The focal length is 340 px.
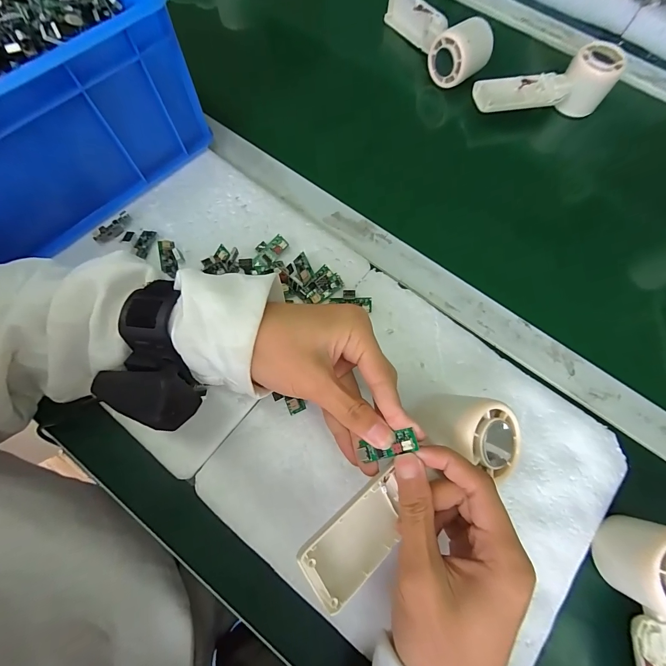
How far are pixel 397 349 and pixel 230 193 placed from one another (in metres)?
0.231

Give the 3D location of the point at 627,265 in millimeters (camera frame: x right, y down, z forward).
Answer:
(360, -83, 411)

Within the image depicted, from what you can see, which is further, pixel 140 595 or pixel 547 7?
pixel 547 7

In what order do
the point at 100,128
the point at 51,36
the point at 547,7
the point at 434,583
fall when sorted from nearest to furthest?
1. the point at 434,583
2. the point at 51,36
3. the point at 100,128
4. the point at 547,7

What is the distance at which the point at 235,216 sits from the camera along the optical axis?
1.121ft

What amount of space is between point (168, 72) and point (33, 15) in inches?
3.39

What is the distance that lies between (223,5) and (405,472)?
682 mm

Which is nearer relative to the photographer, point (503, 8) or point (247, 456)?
point (247, 456)

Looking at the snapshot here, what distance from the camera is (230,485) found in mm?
268

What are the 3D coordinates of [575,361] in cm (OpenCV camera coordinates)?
(22.7, 2.7, 31.5)

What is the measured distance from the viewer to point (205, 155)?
1.182 ft

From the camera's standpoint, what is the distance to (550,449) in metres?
0.281

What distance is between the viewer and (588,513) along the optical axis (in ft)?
0.869

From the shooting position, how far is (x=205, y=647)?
0.348 meters

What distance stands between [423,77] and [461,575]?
53.7cm

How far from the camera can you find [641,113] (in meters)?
0.586

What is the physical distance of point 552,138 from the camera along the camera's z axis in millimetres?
443

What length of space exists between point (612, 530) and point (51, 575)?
416 millimetres

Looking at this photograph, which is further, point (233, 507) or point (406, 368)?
point (406, 368)

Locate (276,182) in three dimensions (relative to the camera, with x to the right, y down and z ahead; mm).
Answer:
(-62, -164, 368)

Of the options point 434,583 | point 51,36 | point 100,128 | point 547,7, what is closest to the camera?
point 434,583

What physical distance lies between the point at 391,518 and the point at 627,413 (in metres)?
0.245

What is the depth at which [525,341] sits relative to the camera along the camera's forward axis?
0.321 meters
